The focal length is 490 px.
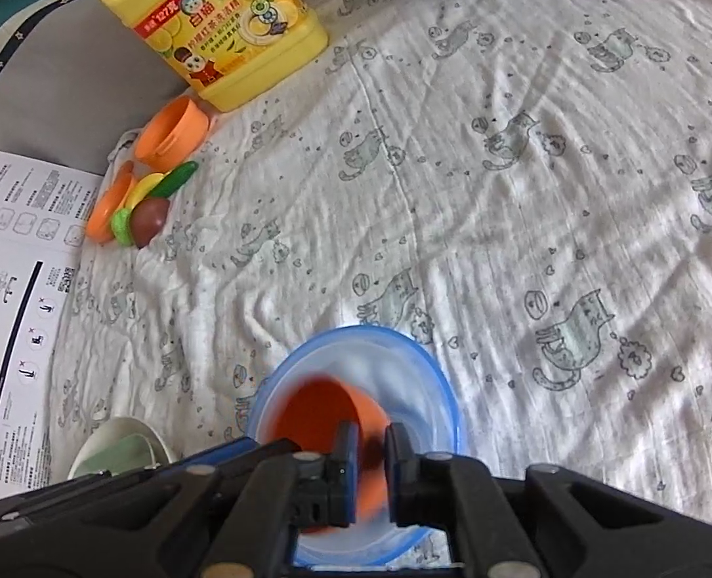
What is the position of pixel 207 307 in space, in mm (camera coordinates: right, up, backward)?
(-110, -13, -351)

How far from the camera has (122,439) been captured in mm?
317

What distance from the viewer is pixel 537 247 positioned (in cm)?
23.0

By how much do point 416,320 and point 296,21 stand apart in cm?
33.7

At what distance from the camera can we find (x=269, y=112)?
0.444 meters

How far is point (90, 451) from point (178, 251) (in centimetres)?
19.0

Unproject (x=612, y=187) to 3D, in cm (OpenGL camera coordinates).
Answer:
(12.9, 5.3, -22.0)

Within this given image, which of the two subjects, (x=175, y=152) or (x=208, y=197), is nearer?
(x=208, y=197)

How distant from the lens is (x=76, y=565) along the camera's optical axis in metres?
0.050

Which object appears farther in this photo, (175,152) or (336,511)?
(175,152)

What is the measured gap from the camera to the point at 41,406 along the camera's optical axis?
0.492m

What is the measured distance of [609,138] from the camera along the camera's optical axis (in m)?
0.234

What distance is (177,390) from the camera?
13.04 inches

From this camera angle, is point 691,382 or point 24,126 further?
point 24,126

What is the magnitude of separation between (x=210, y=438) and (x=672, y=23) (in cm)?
41.1

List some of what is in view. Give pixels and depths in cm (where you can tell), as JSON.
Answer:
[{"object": "blue-rimmed bowl", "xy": [417, 368], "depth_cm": 17.8}, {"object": "orange bowl", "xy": [315, 407]}]

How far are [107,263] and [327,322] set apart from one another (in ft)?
1.155

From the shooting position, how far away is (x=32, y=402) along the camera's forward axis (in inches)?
19.29
